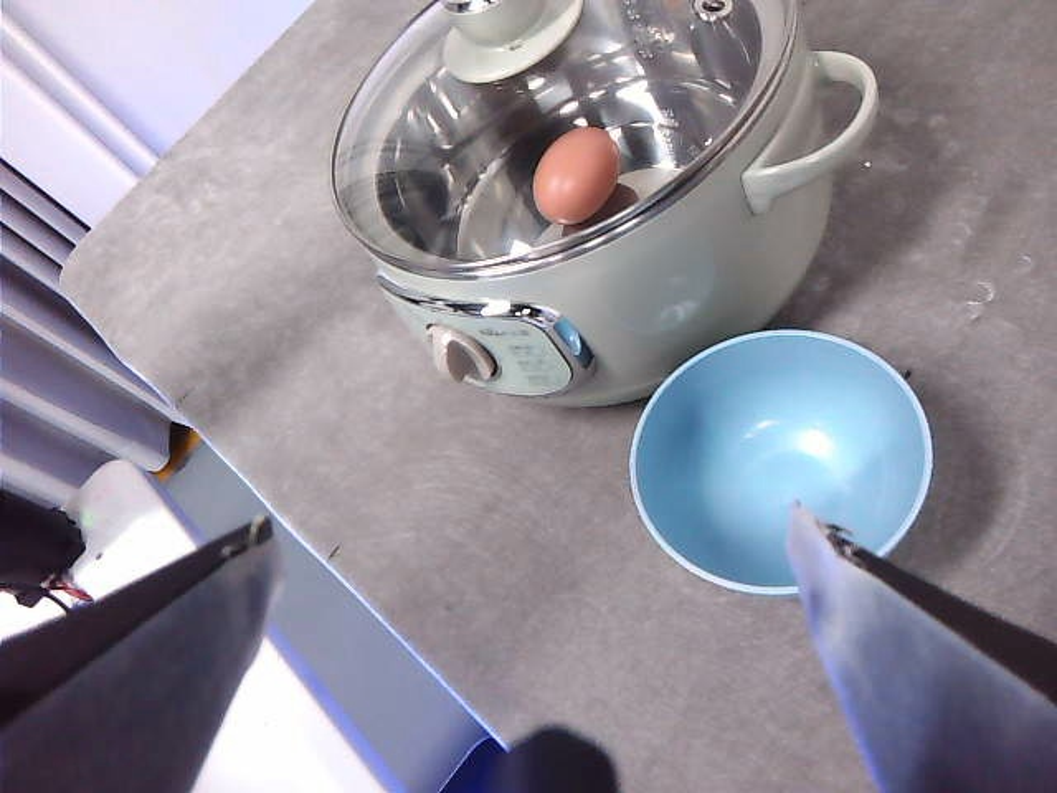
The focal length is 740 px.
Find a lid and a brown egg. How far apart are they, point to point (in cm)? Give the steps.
Lid: at (438, 149), depth ~ 45.4 cm
Brown egg: at (578, 169), depth ~ 40.1 cm
Gap in the image plane ~ 8.7 cm
Depth gap = 45.4 - 40.1 = 5.3 cm
Distance = sqrt(gap in the image plane**2 + depth gap**2) = sqrt(8.7**2 + 5.3**2) = 10.2 cm
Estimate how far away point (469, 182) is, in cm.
47.6
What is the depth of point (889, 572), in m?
0.09
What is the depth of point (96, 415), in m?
1.55
